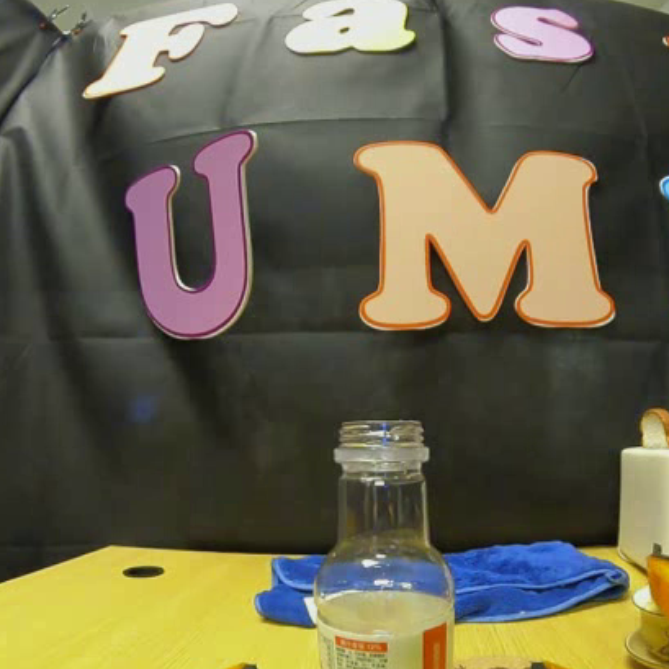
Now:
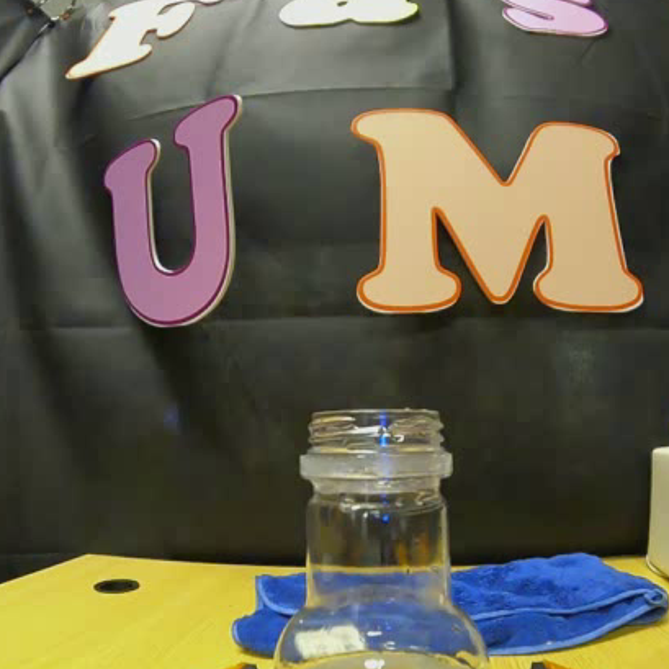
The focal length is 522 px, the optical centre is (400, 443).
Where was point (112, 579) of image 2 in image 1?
[137, 566]
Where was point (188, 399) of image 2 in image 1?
[207, 405]
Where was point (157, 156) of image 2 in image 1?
[178, 181]
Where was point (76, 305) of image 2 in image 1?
[100, 317]
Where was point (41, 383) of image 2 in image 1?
[69, 389]
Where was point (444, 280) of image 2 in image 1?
[435, 300]
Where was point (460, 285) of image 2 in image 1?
[450, 304]
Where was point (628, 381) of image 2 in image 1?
[600, 389]
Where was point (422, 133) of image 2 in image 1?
[417, 164]
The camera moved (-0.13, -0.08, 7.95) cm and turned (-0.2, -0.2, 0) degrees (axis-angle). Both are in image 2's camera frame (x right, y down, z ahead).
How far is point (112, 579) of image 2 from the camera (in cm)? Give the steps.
In image 1: (137, 566)
Lens distortion: too large to triangulate
Estimated depth ≈ 54.1 cm
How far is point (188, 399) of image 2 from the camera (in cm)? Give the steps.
In image 1: (207, 405)
Lens distortion: too large to triangulate
Estimated depth ≈ 60.3 cm
